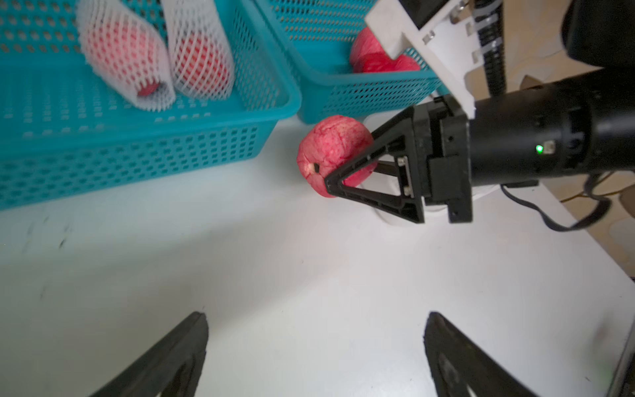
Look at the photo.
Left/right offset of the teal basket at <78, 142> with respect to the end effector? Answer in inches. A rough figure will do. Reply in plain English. For the teal basket at <78, 142>: 6 inches left.
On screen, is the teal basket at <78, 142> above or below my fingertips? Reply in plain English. The teal basket at <78, 142> appears above the fingertips in the photo.
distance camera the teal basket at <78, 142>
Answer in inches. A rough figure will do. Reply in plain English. Roughly 6 inches.
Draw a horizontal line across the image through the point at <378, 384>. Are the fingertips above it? Yes.
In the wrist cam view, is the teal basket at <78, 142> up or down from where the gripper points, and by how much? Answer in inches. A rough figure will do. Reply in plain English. Moving 2 inches up aligns it.
